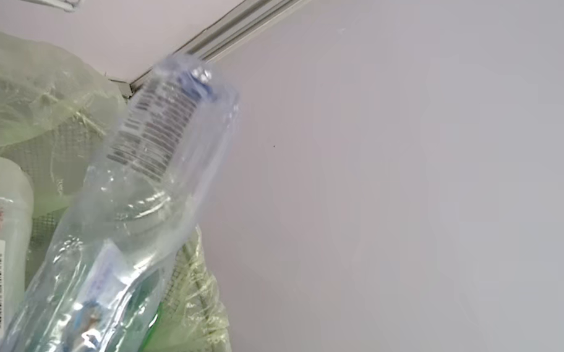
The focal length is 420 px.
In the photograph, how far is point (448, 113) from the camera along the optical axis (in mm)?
568

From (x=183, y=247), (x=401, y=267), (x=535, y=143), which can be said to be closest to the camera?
(x=183, y=247)

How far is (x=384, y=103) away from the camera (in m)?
0.590

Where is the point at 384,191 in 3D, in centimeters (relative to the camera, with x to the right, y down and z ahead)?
(12.2, 2.1, 59.6)

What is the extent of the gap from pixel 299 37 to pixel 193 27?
16.4 cm

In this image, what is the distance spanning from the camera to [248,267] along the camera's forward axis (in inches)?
26.27

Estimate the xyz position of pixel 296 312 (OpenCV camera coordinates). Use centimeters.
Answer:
(1.6, 19.3, 64.5)

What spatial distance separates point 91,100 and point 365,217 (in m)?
0.463

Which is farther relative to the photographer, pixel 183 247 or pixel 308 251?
pixel 308 251

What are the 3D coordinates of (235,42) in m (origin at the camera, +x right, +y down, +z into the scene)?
(-0.076, -0.186, 0.645)

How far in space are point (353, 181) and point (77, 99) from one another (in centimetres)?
45.9

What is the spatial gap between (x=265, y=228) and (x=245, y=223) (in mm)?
33

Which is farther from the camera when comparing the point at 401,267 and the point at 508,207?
the point at 401,267

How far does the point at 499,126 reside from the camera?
55.3cm

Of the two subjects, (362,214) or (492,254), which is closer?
(492,254)

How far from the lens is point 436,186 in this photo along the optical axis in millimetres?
576

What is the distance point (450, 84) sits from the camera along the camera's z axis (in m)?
0.567

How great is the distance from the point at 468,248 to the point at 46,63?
1.713 ft

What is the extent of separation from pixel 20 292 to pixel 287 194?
1.561ft

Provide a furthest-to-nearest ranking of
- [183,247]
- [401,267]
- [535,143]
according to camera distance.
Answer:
[401,267] → [535,143] → [183,247]

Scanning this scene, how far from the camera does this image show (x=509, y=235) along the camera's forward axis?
0.555m

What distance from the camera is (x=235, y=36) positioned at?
2.114 ft

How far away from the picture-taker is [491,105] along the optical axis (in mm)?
554
